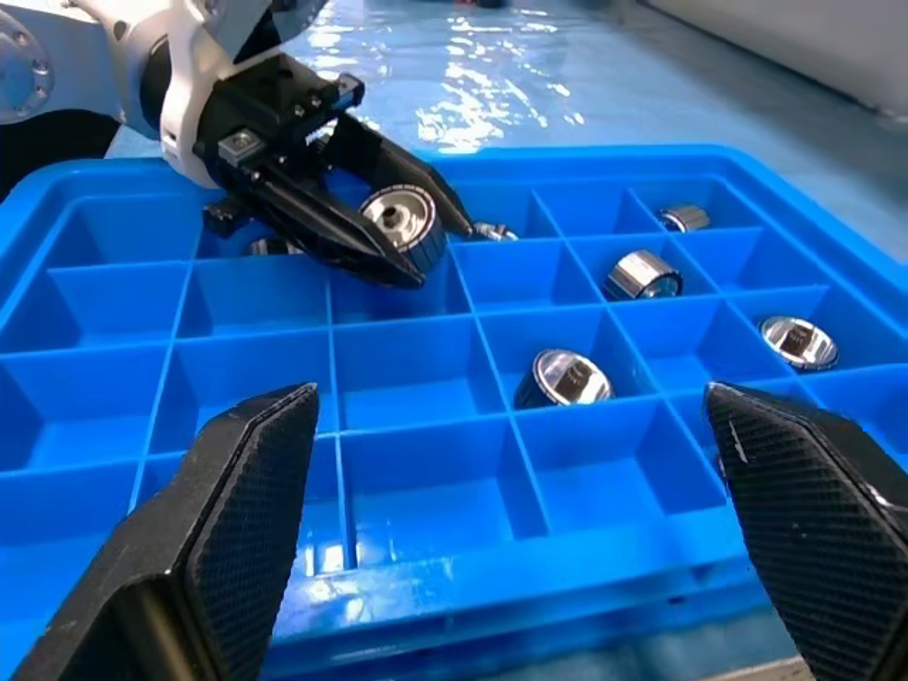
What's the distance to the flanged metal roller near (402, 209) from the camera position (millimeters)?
220 millimeters.
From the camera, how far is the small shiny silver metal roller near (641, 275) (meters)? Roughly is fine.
That's 0.25 meters.
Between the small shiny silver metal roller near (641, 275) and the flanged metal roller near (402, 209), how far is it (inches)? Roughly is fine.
They're about 4 inches apart.
